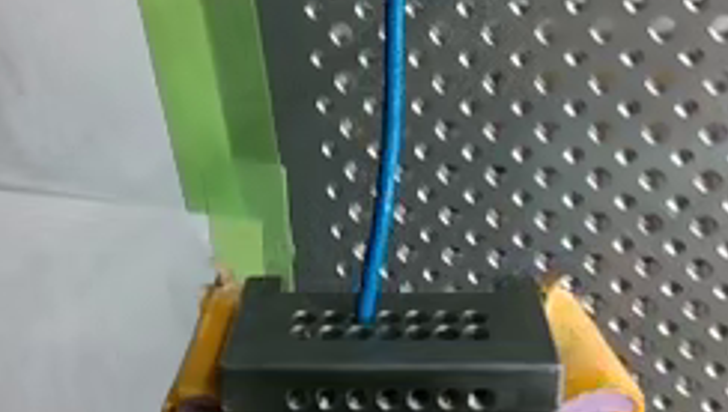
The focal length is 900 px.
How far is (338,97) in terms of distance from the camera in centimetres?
36.4

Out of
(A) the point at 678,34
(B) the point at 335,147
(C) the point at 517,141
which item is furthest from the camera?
(B) the point at 335,147

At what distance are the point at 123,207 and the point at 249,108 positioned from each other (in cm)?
8.8

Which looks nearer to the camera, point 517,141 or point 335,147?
point 517,141

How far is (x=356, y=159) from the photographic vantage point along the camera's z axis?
0.376m

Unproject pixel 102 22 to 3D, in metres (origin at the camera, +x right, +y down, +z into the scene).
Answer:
(-0.108, -0.076, 0.375)

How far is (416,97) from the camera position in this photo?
354 millimetres

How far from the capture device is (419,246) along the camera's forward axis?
38.9 cm

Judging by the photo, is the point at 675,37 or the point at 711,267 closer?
the point at 675,37

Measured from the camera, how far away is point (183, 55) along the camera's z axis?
37.2cm

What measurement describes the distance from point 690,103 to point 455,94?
0.088 meters

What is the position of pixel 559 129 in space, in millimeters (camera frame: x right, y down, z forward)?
(76, -30, 349)

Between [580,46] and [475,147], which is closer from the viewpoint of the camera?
[580,46]

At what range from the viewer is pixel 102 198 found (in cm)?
42.2

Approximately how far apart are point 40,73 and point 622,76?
24.6 centimetres

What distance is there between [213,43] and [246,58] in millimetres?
15

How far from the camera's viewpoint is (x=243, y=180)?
1.296ft

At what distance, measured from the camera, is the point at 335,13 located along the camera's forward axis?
346mm

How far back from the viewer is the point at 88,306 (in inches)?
18.24

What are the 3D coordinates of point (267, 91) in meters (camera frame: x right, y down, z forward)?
(-0.040, -0.047, 0.370)

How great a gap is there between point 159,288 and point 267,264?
6.3 centimetres

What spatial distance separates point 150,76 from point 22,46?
0.198 ft

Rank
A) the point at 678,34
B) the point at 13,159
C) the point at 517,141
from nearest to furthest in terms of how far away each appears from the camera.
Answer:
the point at 678,34 < the point at 517,141 < the point at 13,159
